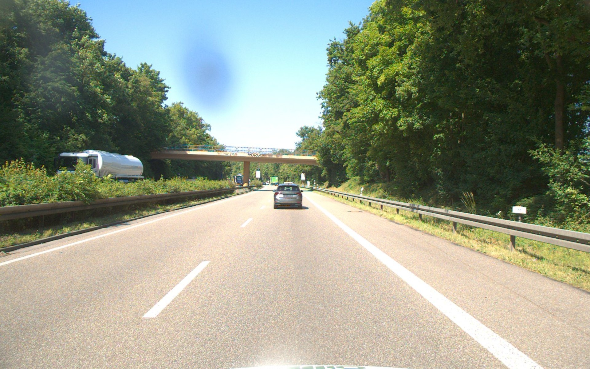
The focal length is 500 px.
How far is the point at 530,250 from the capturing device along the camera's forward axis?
446 inches

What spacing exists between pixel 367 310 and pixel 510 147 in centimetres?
1370

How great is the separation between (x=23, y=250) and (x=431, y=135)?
23541 mm

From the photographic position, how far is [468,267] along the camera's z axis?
9.29m

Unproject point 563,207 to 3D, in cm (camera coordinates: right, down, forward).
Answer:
(812, 76, 1531)

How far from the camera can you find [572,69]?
16.1 meters

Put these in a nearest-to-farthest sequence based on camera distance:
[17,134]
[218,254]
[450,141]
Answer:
1. [218,254]
2. [450,141]
3. [17,134]

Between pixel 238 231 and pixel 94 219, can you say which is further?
pixel 94 219

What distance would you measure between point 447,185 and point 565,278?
16988 mm

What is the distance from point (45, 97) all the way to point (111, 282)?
5126 cm

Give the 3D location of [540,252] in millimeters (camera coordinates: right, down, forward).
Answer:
(5367, 1515, 11076)

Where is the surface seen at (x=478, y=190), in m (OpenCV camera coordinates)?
(7.45, 0.36, 20.64)

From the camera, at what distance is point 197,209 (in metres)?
27.7

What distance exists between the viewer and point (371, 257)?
34.7 feet

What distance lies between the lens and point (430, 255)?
10.9 meters

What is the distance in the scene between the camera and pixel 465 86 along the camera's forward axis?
65.4 feet

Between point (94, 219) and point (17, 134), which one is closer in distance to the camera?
point (94, 219)

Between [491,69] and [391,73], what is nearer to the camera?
[491,69]

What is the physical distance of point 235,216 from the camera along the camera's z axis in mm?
22926

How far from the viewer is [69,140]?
55.0 meters

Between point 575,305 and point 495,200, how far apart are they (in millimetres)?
14609

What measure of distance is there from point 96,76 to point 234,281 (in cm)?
5747

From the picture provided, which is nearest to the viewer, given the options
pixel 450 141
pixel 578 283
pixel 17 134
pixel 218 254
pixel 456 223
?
pixel 578 283
